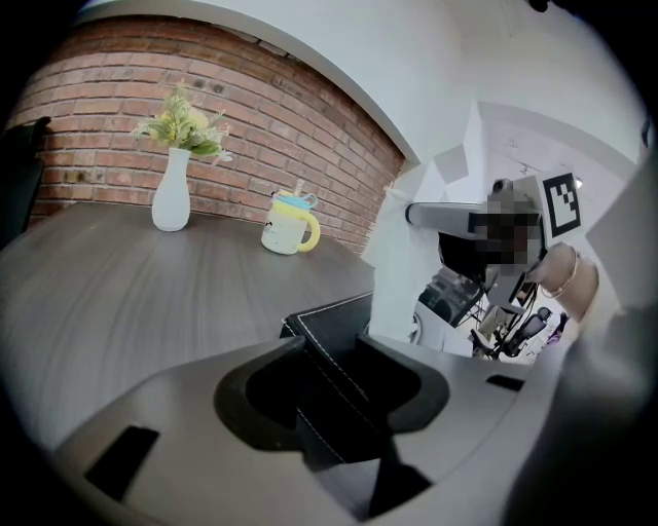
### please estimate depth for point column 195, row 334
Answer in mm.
Roughly 141 millimeters.

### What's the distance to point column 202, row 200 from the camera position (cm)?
Roughly 43.6 centimeters.

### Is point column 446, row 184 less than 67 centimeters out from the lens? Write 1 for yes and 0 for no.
0

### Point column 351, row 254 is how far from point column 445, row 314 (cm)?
Roughly 77.2 centimeters.

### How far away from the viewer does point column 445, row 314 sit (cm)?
Roughly 85.8 centimeters.

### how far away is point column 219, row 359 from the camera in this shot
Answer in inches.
Roughly 2.2 inches.

